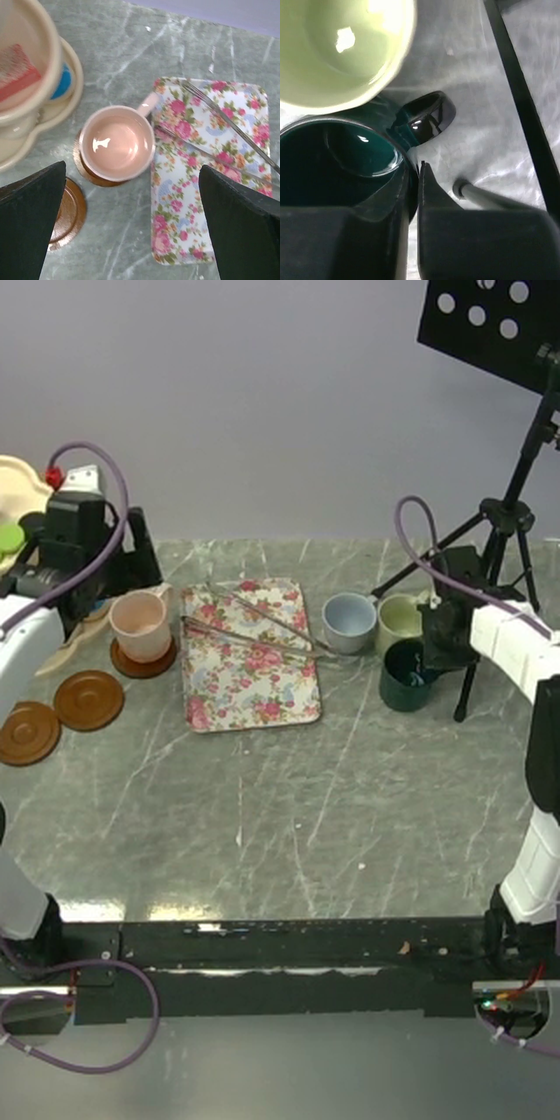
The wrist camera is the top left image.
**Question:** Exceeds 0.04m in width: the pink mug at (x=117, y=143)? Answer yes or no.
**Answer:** yes

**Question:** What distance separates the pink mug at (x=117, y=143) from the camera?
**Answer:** 0.360m

